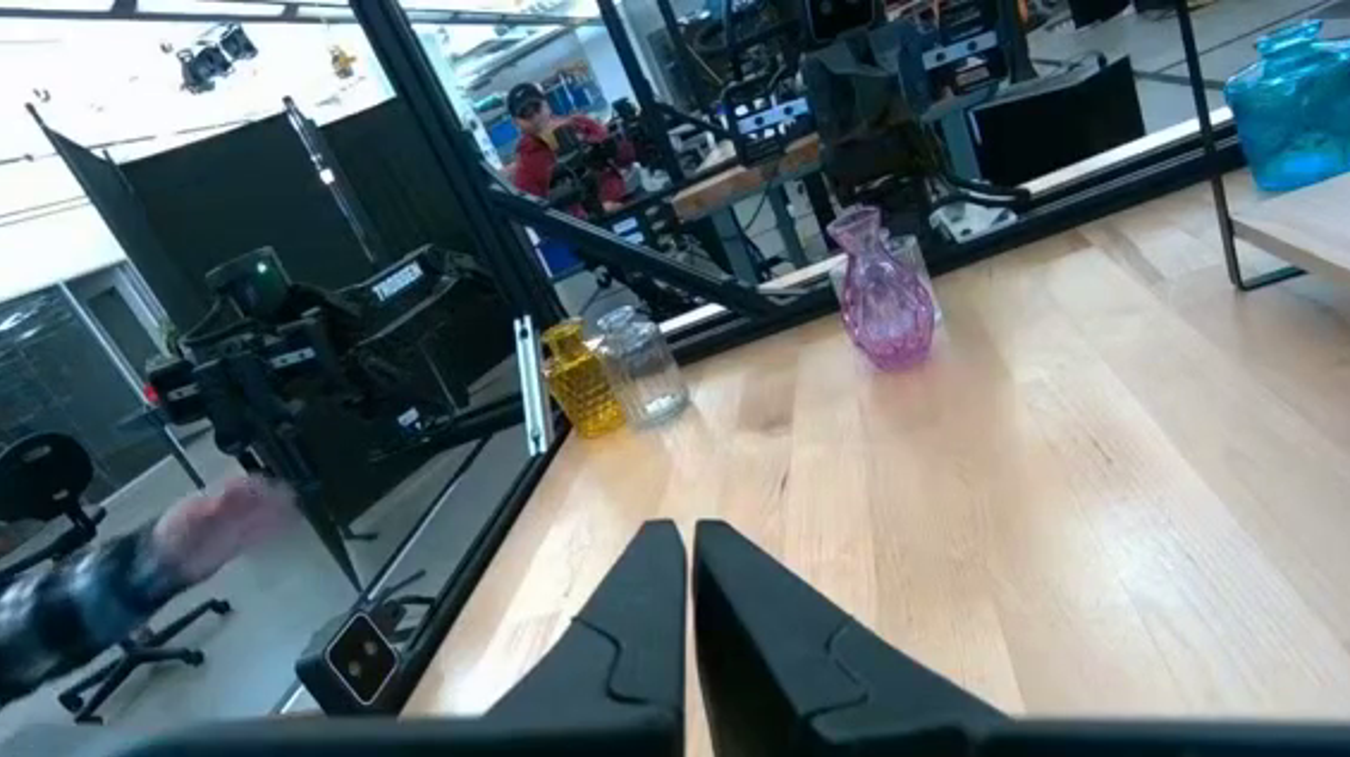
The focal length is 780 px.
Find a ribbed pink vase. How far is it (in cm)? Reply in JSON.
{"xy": [885, 297], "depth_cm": 54.5}
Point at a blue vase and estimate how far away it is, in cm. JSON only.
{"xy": [1293, 96], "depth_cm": 50.6}
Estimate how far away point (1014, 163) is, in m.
2.496
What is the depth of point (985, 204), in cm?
69.6
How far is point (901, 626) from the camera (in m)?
0.332
